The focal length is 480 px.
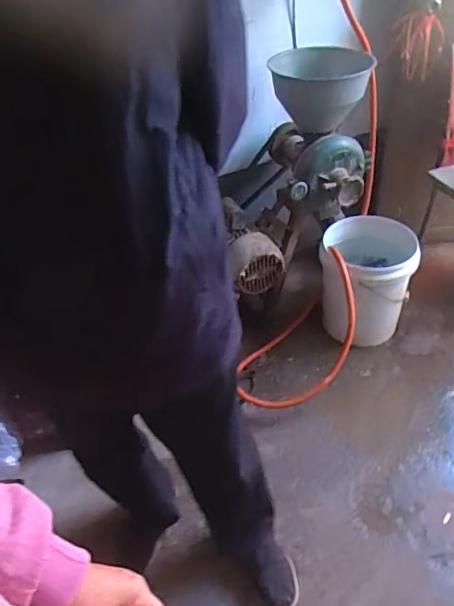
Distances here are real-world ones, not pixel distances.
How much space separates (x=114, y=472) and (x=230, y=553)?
345mm

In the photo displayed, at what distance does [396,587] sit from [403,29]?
5.322ft

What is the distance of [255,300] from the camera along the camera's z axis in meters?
1.692

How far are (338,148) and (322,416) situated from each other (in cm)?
81.2

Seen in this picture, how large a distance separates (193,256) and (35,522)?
354 millimetres

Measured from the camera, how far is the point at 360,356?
5.490 feet

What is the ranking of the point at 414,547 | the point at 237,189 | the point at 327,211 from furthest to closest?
the point at 237,189 > the point at 327,211 > the point at 414,547

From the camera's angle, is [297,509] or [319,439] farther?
[319,439]

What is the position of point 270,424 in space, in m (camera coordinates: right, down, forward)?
(0.132, 0.370, 1.480)

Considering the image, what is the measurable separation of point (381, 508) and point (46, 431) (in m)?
0.930

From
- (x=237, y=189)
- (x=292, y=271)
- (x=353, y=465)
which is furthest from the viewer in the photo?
(x=292, y=271)

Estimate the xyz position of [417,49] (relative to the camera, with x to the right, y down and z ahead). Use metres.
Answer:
(0.638, -0.848, 1.622)

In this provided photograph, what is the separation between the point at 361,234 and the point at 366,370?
472 mm

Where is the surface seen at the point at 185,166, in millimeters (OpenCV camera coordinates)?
(-51, -166, 588)

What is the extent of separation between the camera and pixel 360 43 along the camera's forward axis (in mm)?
1452

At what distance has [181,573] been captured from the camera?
1175 millimetres

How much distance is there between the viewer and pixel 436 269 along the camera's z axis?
2037 millimetres

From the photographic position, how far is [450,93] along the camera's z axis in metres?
1.599

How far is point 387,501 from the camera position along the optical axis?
1.307 m

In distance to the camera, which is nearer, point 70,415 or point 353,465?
point 70,415

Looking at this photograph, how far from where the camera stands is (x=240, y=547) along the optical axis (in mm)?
1162

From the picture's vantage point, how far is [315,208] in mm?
1557
